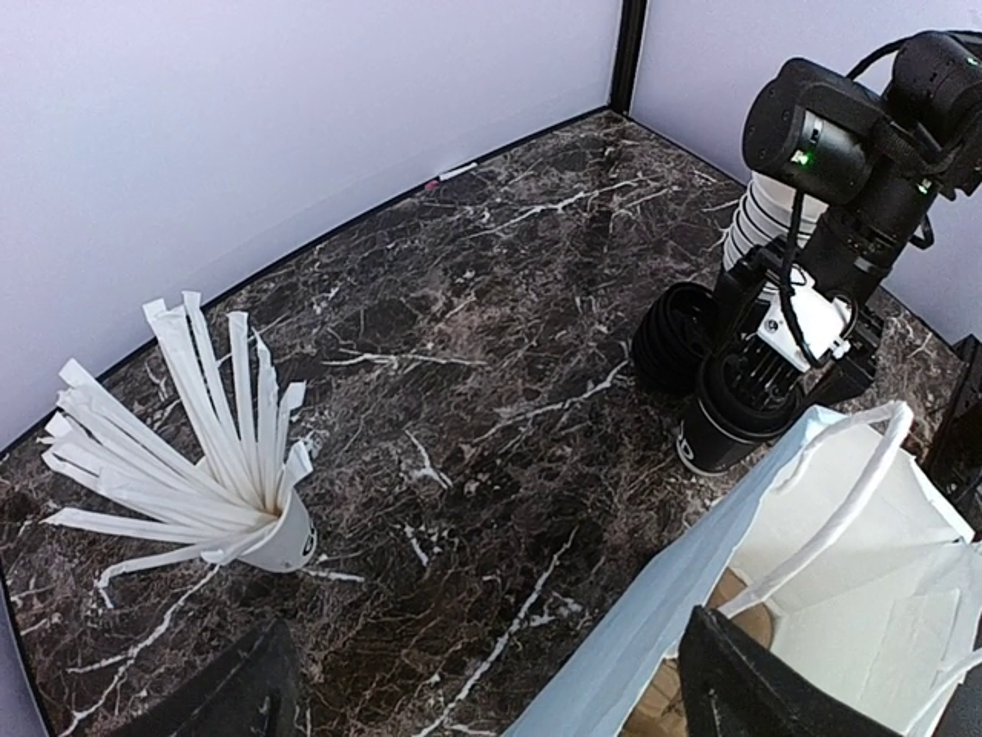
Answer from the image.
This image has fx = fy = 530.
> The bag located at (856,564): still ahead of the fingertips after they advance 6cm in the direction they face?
Yes
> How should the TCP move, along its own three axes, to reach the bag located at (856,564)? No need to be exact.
9in right; 4in down; 4in forward
